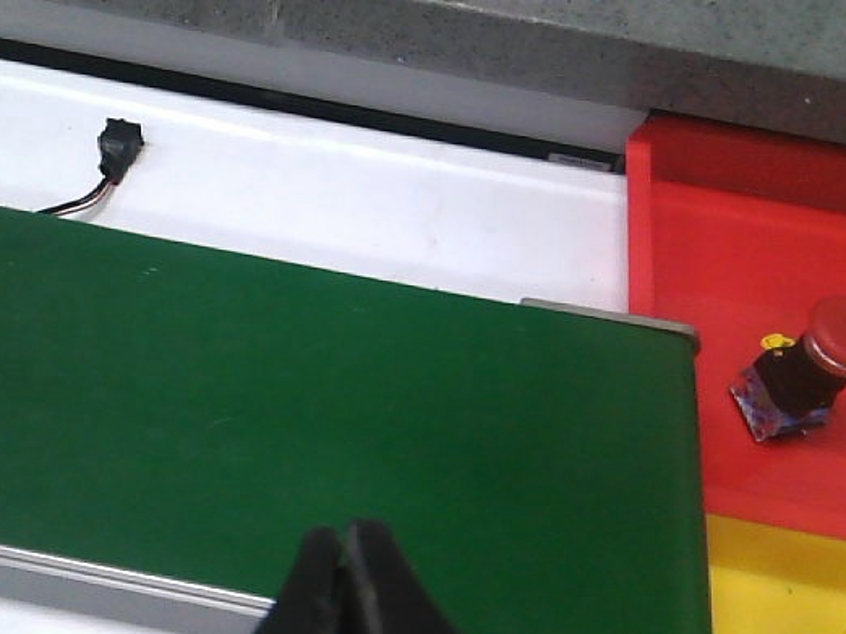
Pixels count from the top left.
<question>Which is farther from the fingertips of the gripper in this image, the red plastic tray at (744, 231) or the red button?</question>
<answer>red plastic tray</answer>
<question>quick one: in the image, would the red button go down or up to get to the yellow plastic tray at (785, 587)?</question>
<answer>down</answer>
<question>Which horizontal side of the robot's hand does the yellow plastic tray at (785, 587) occupy in the photo?</question>
<answer>right</answer>
